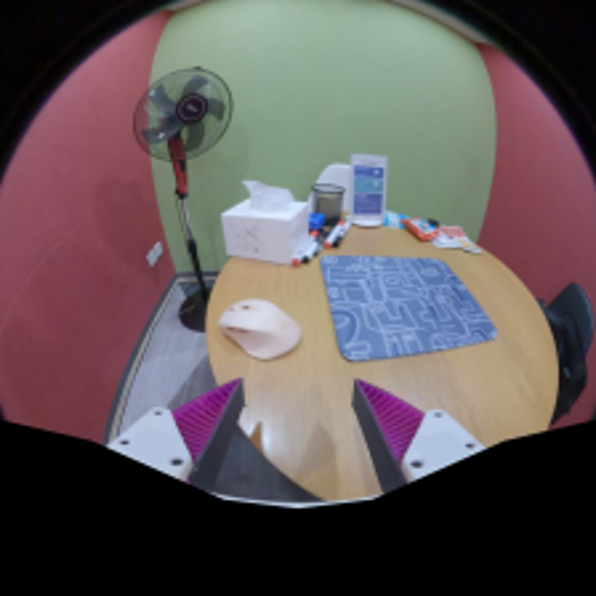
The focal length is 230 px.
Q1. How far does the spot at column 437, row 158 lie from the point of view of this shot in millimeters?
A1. around 1094 millimeters

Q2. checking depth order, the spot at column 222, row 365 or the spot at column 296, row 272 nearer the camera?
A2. the spot at column 222, row 365

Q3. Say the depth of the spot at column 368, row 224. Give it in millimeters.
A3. around 589 millimeters

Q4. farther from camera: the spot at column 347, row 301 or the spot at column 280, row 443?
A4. the spot at column 347, row 301

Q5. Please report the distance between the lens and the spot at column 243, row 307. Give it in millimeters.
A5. around 292 millimeters

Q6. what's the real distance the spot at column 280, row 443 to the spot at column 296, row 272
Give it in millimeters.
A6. around 295 millimeters

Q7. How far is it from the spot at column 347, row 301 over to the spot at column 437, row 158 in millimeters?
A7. around 1433 millimeters

